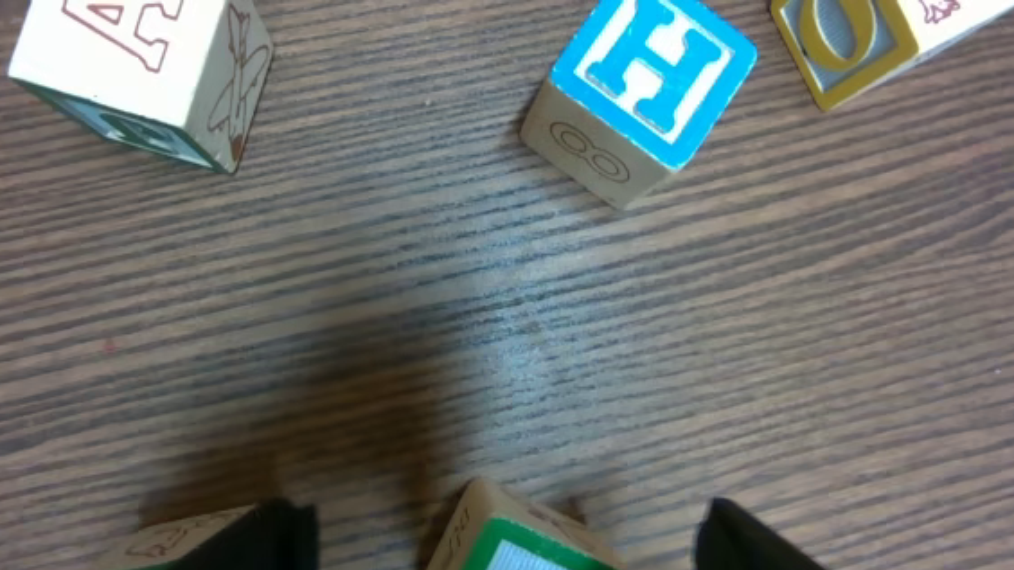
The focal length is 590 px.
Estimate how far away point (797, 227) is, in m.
0.14
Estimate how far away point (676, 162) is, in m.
0.11
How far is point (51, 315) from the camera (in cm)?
12.2
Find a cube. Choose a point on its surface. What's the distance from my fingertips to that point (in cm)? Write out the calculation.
Where the fingertips would meet: at (480, 532), depth: about 9.5 cm
Cube: at (653, 65), depth: about 10.6 cm
Forward = object depth - fingertip depth = 10.6 - 9.5 = 1.1 cm
Right of the fingertips: about 3.2 cm
Down from the fingertips: about -8.1 cm
Straight-line distance = sqrt(forward^2 + right^2 + down^2) = sqrt(1.1^2 + 3.2^2 + (-8.1)^2) = 8.8 cm
